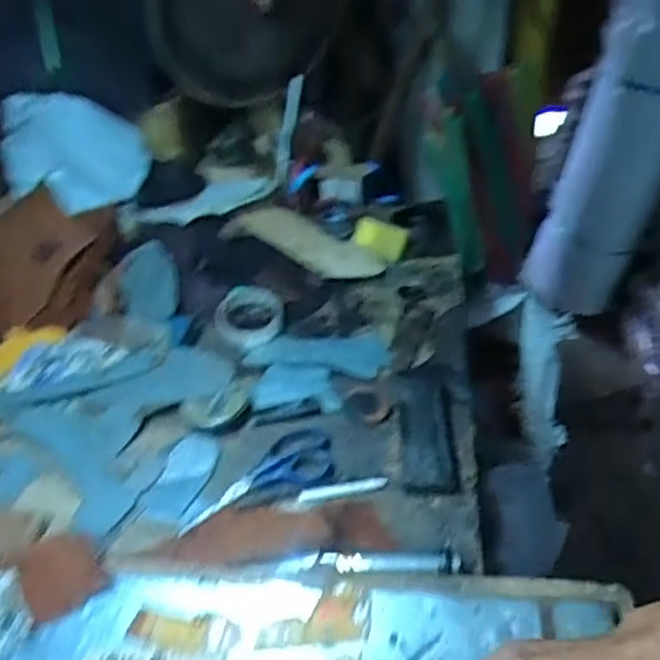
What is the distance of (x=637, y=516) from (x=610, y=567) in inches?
5.71

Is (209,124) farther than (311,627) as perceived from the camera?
Yes

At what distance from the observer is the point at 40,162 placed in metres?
1.07

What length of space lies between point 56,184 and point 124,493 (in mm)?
639

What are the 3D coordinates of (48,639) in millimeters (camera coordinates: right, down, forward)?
(-235, 259, 542)

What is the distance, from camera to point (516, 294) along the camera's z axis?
3.553 ft

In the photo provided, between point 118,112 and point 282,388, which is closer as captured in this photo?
point 282,388

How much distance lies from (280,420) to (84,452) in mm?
220

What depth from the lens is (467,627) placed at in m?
0.49

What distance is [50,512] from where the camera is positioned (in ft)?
2.20

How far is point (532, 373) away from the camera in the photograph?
1019 mm

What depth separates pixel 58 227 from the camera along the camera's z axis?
0.94 metres

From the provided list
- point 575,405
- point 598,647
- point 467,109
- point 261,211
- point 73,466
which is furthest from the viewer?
point 575,405

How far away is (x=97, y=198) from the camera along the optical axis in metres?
1.11

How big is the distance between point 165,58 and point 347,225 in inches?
15.19

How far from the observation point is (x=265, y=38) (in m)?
0.99

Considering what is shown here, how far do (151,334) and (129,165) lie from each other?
36.3 cm

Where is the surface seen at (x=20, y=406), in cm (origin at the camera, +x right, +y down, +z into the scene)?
(-37.8, 9.3, 79.1)

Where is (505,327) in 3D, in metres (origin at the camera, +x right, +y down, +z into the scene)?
(0.298, -0.005, 1.098)

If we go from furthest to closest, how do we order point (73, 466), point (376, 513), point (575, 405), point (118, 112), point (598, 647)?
1. point (575, 405)
2. point (118, 112)
3. point (73, 466)
4. point (376, 513)
5. point (598, 647)

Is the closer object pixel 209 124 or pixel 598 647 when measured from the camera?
pixel 598 647

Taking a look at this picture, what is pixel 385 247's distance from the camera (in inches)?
38.25

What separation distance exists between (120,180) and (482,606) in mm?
883
